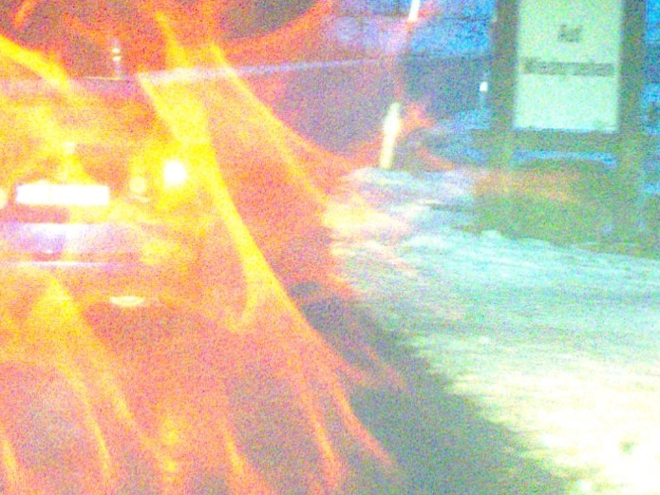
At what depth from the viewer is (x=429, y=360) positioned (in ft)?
59.2

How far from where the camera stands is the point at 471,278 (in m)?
24.6

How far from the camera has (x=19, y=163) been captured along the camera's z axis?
18.0 metres

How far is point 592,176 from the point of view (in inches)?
1093

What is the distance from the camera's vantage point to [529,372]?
16.7m

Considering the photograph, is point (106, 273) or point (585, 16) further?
point (585, 16)

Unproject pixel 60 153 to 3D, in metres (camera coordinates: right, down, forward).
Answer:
(-1.50, -0.52, 18.01)

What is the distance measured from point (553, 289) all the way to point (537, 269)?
1.51 meters

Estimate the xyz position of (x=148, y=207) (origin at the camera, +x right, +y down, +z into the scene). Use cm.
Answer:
(-101, -22, 1806)

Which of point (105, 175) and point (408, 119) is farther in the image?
point (408, 119)

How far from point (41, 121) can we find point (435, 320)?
12.4 ft

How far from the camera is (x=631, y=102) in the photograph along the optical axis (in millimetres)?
28317

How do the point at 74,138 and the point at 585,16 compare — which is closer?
the point at 74,138

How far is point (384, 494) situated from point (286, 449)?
193cm

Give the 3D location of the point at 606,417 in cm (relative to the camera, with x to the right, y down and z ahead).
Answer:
(123, 75, 1459)

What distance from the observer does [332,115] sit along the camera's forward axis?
143 ft

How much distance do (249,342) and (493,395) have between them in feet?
7.87

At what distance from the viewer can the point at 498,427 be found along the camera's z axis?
14.8 meters

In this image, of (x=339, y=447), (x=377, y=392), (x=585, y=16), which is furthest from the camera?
(x=585, y=16)

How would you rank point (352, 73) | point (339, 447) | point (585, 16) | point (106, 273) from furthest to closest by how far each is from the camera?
point (352, 73), point (585, 16), point (106, 273), point (339, 447)

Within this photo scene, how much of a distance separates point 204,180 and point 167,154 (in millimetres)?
258

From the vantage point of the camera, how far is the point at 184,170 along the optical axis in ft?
59.3

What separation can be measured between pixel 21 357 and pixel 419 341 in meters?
2.44
